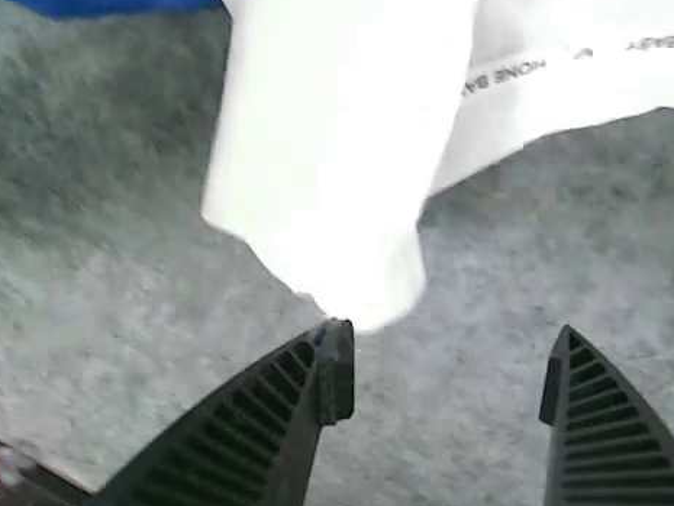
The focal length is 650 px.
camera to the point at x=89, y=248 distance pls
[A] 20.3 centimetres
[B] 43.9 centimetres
A
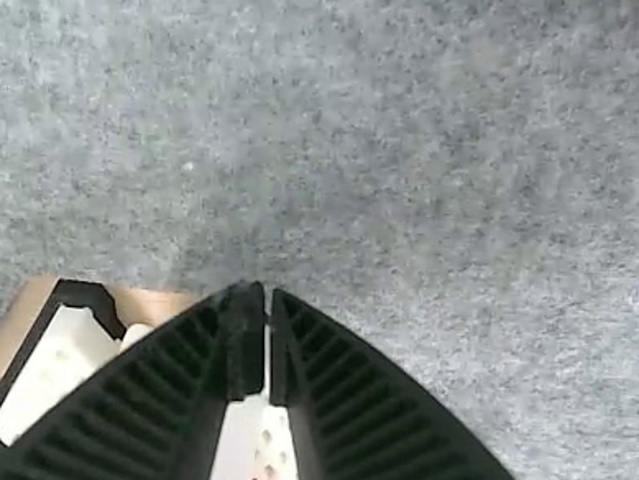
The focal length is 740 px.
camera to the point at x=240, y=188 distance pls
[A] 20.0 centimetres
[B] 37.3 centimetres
A
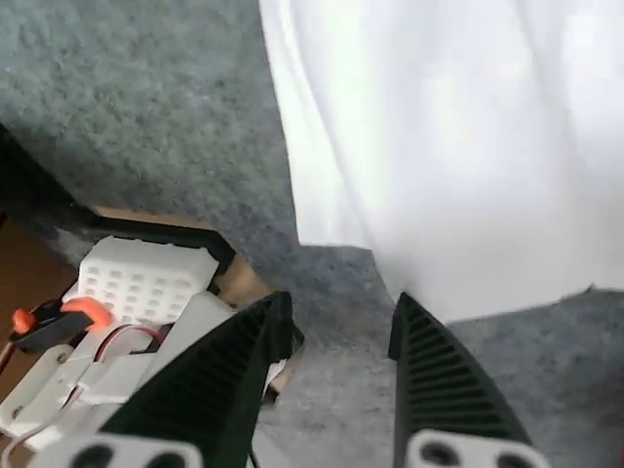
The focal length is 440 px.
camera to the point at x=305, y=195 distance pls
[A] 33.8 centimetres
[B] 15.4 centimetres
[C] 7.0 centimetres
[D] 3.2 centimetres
B
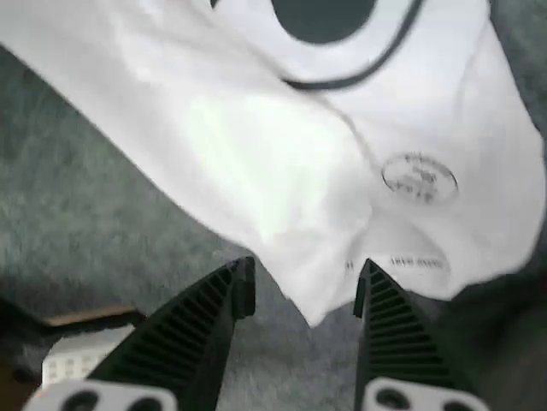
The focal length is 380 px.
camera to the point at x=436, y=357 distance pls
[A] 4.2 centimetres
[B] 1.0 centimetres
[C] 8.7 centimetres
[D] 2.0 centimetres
C
